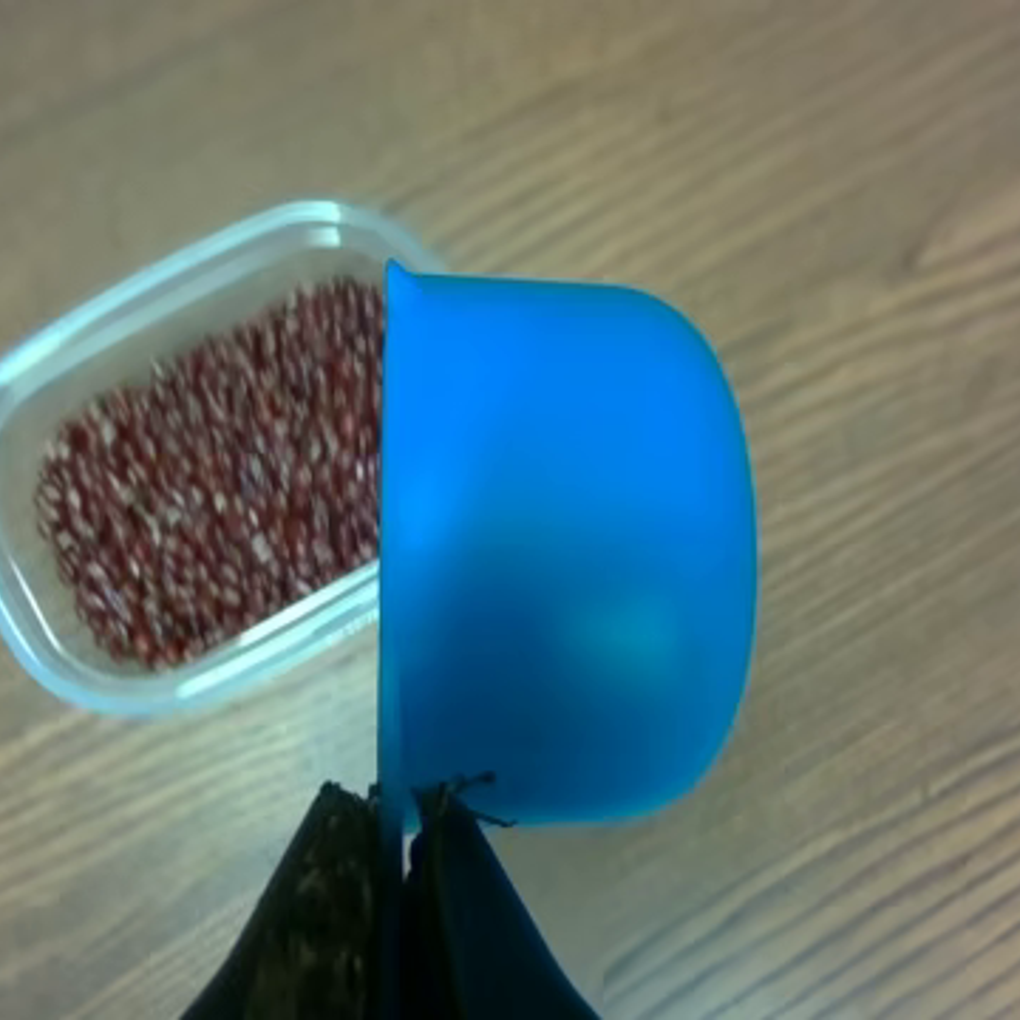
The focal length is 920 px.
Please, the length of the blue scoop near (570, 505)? It measures roughly 6.6 cm.
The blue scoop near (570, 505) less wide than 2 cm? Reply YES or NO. NO
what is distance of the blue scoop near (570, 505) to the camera That's 10.2 cm.
